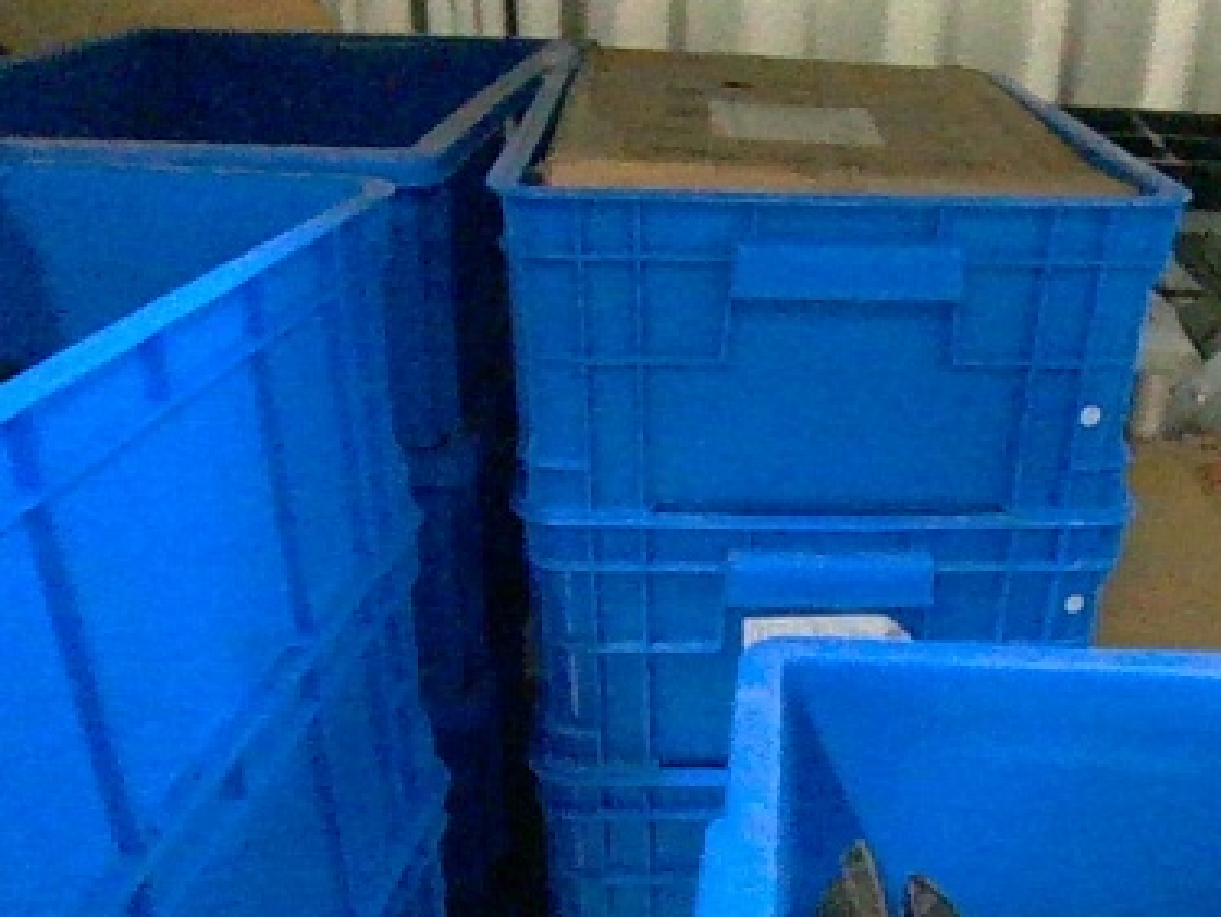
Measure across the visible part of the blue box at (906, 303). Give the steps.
True size ≈ 29.2 cm
Edges: (513, 292), (1143, 311)
Size in the image = √((1143 - 513)² + (311 - 292)²) = 630 px
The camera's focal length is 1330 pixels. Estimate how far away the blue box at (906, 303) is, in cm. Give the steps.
Distance = focal length × true size / size in the image = 1330 × 29.2 / 630 = 61.6 cm
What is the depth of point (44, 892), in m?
0.355
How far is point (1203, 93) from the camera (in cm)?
155.6
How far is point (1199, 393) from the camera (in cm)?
109.4
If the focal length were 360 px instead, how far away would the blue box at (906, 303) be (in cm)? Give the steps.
Distance = focal length × true size / size in the image = 360 × 29.2 / 630 = 16.7 cm
